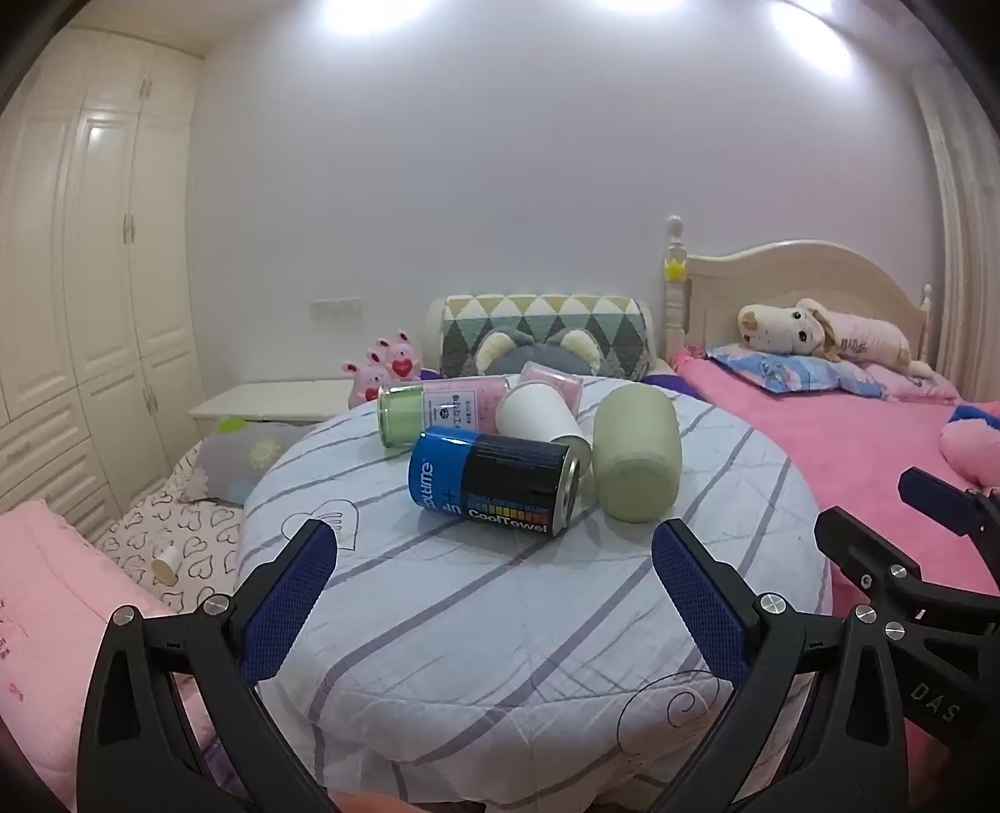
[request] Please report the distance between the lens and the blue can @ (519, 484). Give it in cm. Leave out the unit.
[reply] 23.9
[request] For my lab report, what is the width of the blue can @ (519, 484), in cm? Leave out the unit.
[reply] 5.9
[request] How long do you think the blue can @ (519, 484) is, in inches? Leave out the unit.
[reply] 4.5
